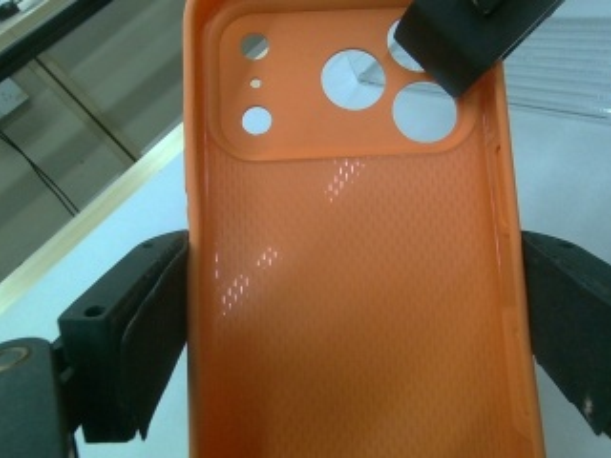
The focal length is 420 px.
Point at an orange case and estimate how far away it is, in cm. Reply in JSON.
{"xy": [359, 348], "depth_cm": 9.0}
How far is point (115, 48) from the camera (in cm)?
130.7
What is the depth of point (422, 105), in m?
0.295
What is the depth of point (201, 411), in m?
0.083
